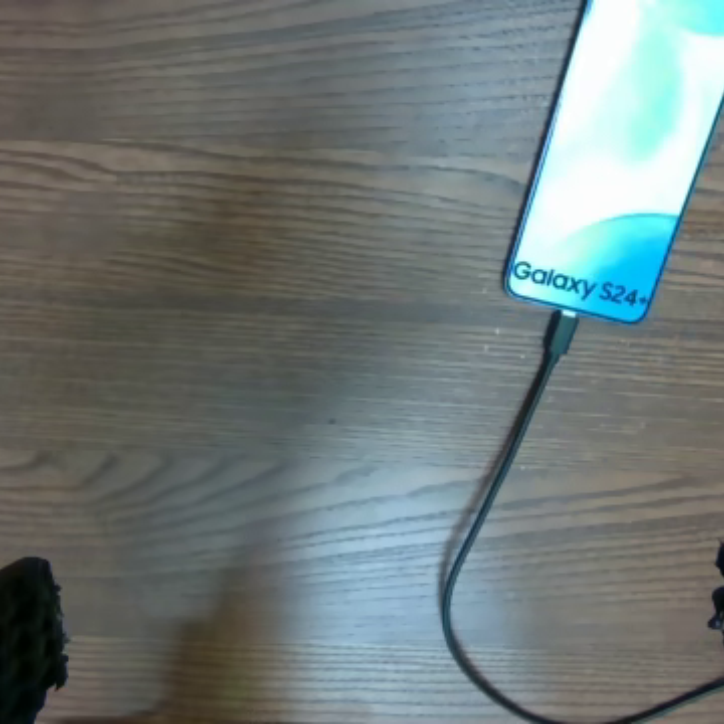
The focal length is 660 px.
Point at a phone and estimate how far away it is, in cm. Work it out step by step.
Location: (658, 49)
Opposite edges: (551, 121), (698, 169)
Size in pixels = √((698 − 551)² + (169 − 121)²) = 155 px
Physical size ≈ 7.5 cm
Distance from the camera = focal length × physical size / size in pixels = 660 × 7.5 / 155 = 31.9 cm
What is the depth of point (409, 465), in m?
0.363
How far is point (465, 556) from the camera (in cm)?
37.4
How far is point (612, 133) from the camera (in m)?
0.304
